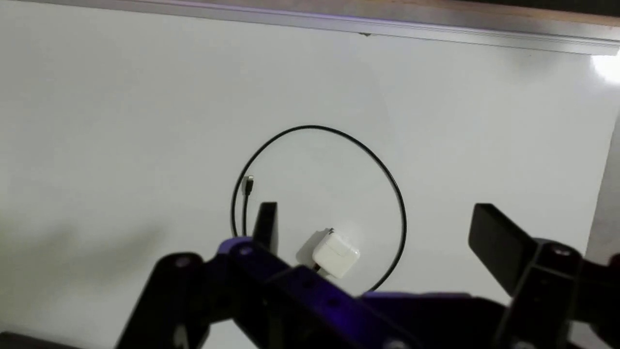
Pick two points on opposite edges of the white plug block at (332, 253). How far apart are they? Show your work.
True size: about 4.8 cm
Edges: (319, 242), (350, 268)
Size in pixels = sqrt((350 - 319)^2 + (268 - 242)^2) = 40 px
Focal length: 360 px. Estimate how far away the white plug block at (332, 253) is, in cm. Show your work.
Distance = focal length * true size / size in pixels = 360 * 4.8 / 40 = 43.2 cm
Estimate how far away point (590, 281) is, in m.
0.111
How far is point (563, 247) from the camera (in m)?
0.117
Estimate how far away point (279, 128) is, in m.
0.440
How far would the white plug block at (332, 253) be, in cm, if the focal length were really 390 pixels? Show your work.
Distance = focal length * true size / size in pixels = 390 * 4.8 / 40 = 46.8 cm
